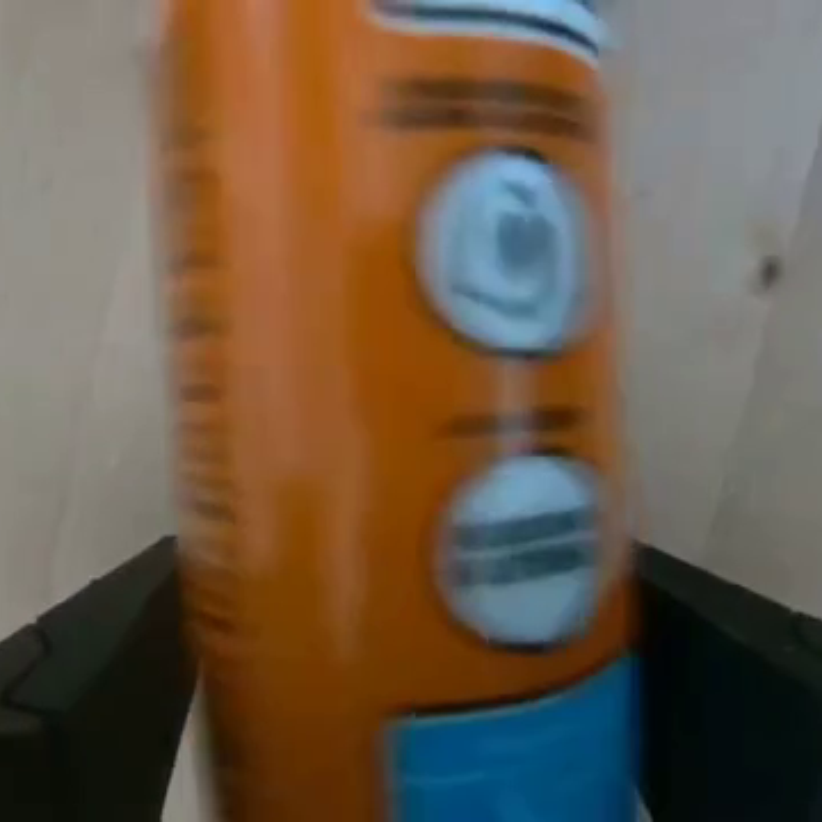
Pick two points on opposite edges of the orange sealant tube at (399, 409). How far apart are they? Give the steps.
True size ≈ 4.5 cm
Opposite edges: (176, 421), (614, 399)
Size in pixels = √((614 - 176)² + (421 - 399)²) = 439 px
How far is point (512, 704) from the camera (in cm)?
7.0
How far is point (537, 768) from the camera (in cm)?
7.1
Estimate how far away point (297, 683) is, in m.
0.071
